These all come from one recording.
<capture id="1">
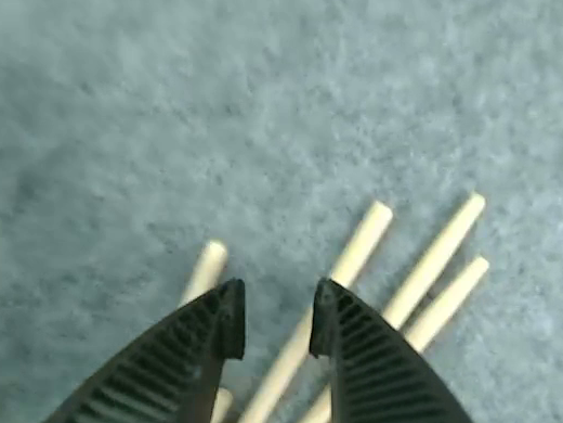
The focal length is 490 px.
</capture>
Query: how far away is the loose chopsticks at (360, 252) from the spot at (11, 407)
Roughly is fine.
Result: about 12 centimetres
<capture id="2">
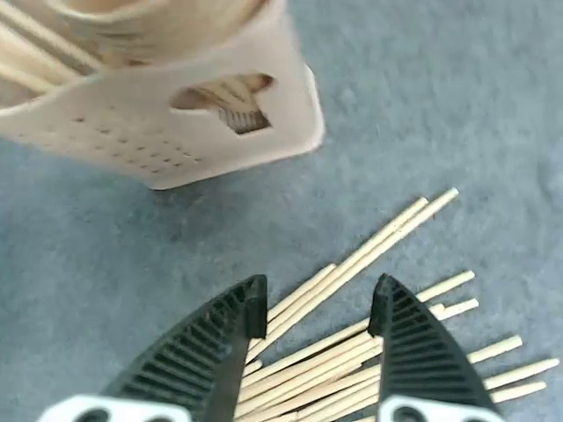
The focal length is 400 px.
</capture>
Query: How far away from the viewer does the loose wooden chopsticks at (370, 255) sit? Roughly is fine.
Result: about 27 centimetres
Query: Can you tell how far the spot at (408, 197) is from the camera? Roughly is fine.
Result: about 27 centimetres
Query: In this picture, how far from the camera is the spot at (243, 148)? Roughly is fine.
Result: about 26 centimetres
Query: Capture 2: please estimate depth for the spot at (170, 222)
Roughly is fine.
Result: about 30 centimetres
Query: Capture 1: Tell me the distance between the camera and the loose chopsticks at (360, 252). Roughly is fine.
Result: about 13 centimetres
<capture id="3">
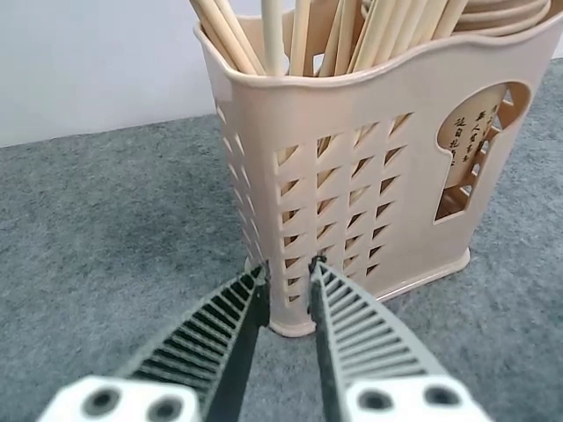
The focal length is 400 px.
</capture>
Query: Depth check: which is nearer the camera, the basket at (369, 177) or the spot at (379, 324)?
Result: the spot at (379, 324)
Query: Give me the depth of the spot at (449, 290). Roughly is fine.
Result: about 25 centimetres
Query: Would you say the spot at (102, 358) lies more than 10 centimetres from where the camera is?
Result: yep
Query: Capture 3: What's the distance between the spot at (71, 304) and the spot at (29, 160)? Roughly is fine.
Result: about 20 centimetres
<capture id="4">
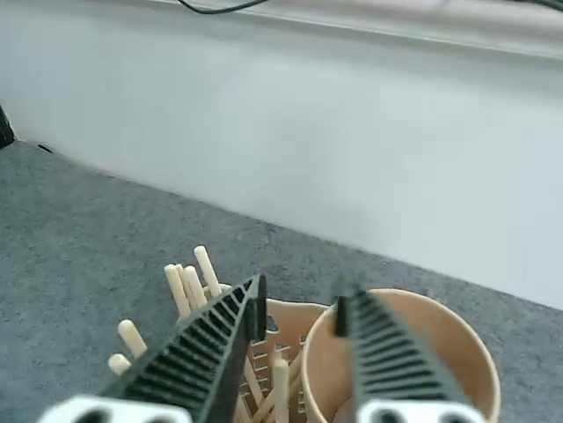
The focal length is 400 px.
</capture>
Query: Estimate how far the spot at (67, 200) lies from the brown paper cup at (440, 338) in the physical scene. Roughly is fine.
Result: about 50 centimetres
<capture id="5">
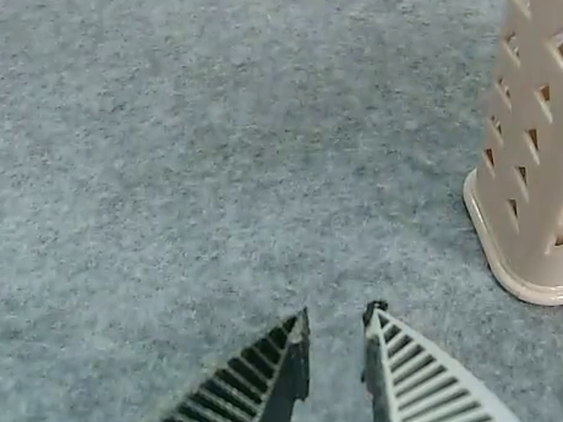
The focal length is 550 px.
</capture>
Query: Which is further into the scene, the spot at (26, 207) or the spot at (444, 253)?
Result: the spot at (26, 207)
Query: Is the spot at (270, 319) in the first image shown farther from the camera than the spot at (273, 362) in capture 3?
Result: nope
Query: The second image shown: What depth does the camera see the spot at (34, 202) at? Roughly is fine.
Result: about 32 centimetres
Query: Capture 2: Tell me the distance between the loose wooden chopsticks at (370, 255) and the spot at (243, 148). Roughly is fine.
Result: about 11 centimetres
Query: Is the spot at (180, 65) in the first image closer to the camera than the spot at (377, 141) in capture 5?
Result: yep
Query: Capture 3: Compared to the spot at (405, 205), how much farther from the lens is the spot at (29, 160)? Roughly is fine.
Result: about 19 centimetres
